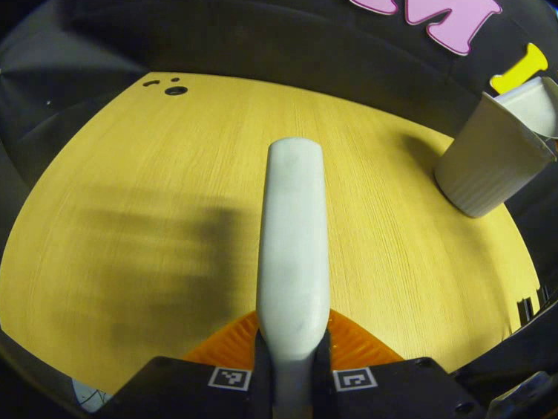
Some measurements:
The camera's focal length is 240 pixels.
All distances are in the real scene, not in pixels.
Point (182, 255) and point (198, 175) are 12.8 cm apart.
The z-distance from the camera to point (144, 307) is 19.0 cm.
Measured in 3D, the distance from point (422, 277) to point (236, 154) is 34.0 cm.
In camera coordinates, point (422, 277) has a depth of 27.7 cm.
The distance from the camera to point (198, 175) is 30.5 cm.
